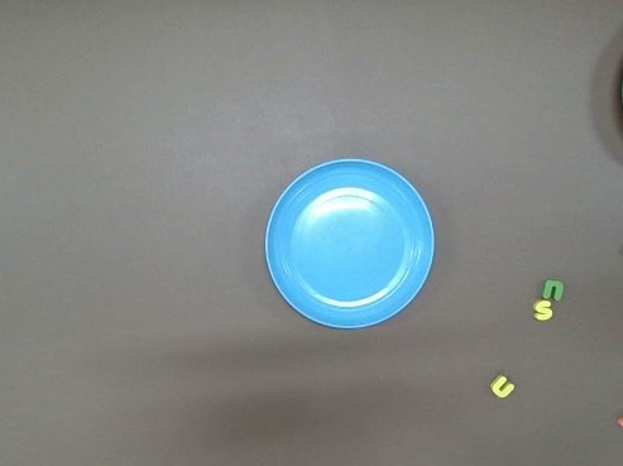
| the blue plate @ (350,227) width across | 7.8 inches |
